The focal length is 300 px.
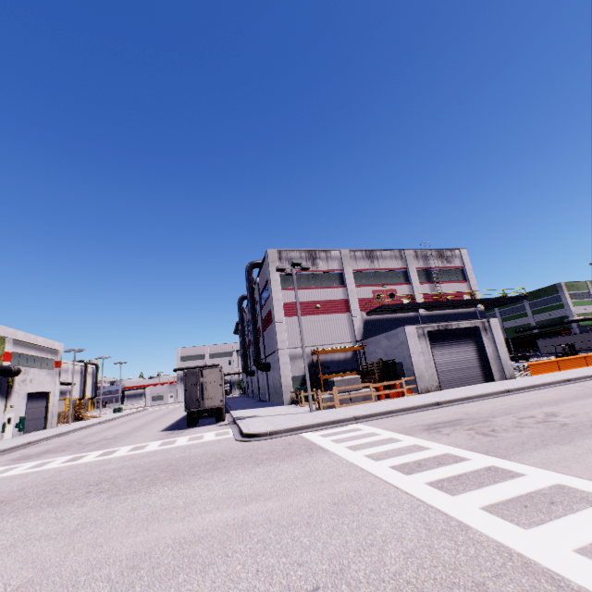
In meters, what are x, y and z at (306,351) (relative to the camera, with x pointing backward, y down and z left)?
(-28.06, 5.22, -1.01)

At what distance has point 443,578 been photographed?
3441 millimetres

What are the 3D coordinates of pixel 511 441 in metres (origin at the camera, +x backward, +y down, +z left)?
(-8.26, 4.06, -6.03)

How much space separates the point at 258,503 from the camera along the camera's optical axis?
627 cm

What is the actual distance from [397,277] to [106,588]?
32922mm

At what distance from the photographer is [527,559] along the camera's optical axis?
358cm

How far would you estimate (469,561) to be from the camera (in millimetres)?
3662

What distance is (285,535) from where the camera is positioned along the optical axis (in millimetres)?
4855

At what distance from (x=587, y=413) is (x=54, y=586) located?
592 inches

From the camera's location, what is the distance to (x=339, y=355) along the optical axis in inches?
1131

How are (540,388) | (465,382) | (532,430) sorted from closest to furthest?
(532,430) < (540,388) < (465,382)

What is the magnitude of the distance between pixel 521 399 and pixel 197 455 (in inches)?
621

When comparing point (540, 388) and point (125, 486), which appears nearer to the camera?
point (125, 486)

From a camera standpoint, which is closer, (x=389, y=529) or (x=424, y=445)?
(x=389, y=529)

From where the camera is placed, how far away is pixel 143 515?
6.41 meters

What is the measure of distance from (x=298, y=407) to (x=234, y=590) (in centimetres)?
1974

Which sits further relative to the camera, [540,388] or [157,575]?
[540,388]

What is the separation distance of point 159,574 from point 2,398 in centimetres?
3758

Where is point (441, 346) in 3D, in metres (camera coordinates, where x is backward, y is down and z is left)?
(-22.92, 3.90, -11.28)

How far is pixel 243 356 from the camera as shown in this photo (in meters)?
44.6

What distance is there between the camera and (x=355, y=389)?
19.9 meters

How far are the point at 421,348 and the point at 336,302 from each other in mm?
10322

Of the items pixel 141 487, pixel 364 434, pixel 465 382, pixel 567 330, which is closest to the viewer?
pixel 141 487
